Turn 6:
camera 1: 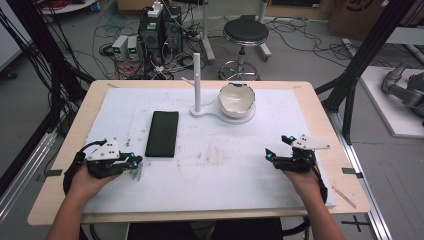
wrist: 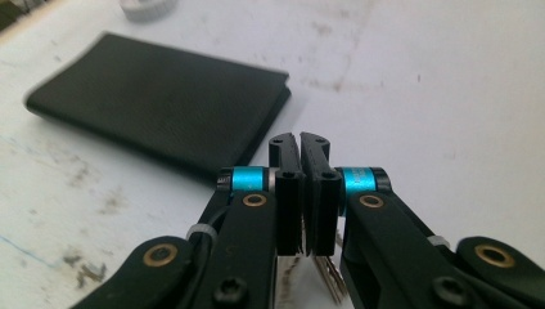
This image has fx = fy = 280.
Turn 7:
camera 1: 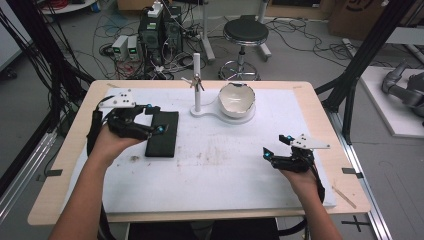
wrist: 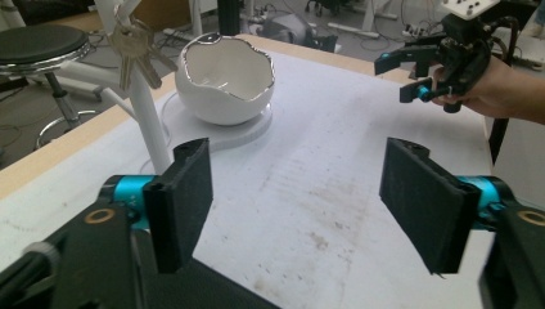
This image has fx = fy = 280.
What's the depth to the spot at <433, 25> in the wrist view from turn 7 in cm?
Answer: 284.6
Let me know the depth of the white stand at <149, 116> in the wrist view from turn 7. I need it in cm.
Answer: 27.5
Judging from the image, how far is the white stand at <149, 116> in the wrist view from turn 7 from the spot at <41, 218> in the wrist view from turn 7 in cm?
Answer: 15.8
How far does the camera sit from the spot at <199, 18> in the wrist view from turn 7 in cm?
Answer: 217.3
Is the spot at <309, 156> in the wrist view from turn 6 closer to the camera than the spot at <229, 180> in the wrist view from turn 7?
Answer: yes
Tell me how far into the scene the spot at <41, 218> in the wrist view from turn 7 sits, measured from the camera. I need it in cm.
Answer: 28.7
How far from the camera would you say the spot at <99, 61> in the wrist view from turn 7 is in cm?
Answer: 196.5
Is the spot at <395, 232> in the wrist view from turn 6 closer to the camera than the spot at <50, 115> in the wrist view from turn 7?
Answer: yes
